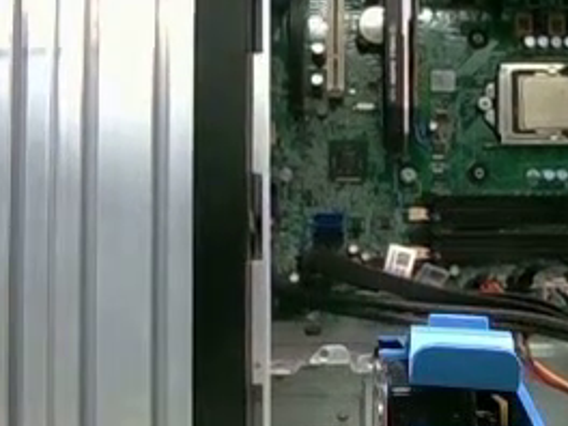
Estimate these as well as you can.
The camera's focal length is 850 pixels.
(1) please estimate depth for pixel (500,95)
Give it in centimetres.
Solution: 46.0 centimetres
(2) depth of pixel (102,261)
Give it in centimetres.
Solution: 48.6 centimetres
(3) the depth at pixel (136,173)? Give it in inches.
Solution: 19.3 inches
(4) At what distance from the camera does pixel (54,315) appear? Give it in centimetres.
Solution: 48.7 centimetres
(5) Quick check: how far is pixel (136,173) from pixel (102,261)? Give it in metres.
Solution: 0.052 metres
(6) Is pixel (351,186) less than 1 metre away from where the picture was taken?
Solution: yes
